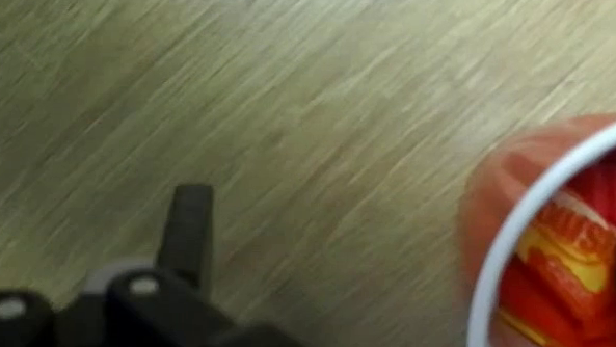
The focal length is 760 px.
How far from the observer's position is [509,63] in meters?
0.261

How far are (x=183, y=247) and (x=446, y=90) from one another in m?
0.156

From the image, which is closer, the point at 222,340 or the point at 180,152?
the point at 222,340

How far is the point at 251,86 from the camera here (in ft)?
0.865

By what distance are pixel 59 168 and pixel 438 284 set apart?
0.464 feet

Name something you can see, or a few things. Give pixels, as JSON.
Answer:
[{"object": "cup", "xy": [507, 170]}]

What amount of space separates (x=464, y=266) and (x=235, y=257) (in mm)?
80

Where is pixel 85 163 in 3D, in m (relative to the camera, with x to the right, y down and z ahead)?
(-0.080, -0.004, 0.270)

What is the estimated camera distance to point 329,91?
0.865 ft

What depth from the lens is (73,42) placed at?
0.860ft

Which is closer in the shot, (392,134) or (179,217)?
(179,217)

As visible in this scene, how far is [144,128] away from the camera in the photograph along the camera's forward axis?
10.51 inches

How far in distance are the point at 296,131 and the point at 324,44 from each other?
1.25 inches

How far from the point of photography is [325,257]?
273 mm

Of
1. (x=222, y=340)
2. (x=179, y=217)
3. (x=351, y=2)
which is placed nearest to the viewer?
(x=222, y=340)

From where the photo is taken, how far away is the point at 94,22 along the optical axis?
261 millimetres

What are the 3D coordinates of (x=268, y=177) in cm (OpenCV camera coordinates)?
(-1.4, 0.1, 26.9)

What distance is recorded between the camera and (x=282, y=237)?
27.3 cm
